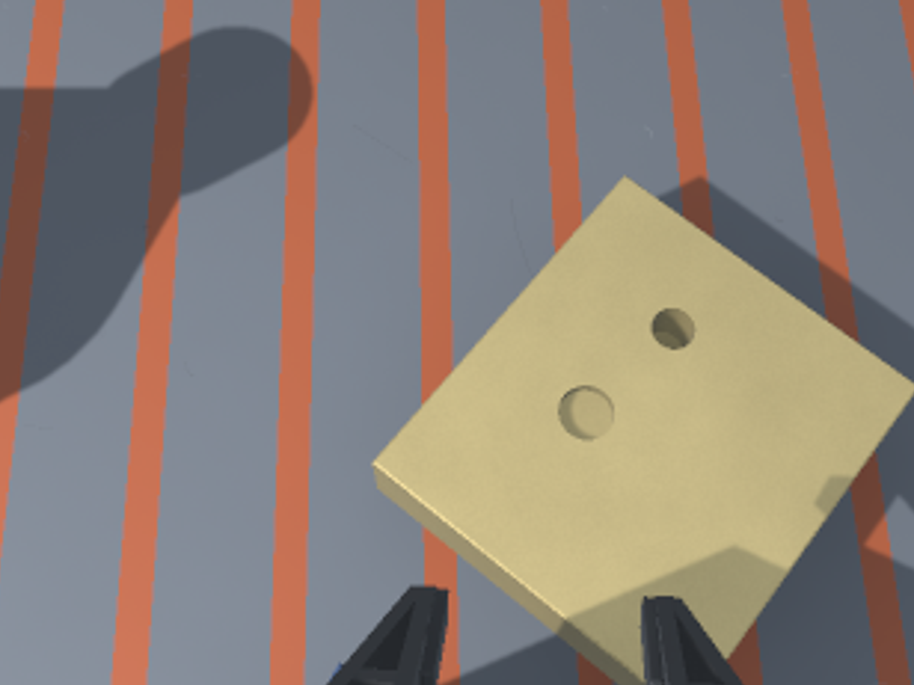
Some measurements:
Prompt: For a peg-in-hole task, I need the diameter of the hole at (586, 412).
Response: 0.5in

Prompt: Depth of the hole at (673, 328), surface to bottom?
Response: 0.6in

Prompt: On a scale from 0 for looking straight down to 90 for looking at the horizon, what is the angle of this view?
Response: 21 degrees

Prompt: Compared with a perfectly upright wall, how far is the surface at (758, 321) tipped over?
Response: 90 degrees

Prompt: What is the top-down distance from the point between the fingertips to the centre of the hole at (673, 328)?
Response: 3.2in

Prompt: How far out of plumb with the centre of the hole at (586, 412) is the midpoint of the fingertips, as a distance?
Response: 2.2in

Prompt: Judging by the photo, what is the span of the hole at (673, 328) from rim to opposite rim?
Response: 0.4in

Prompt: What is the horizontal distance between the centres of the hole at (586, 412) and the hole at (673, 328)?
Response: 1.1in

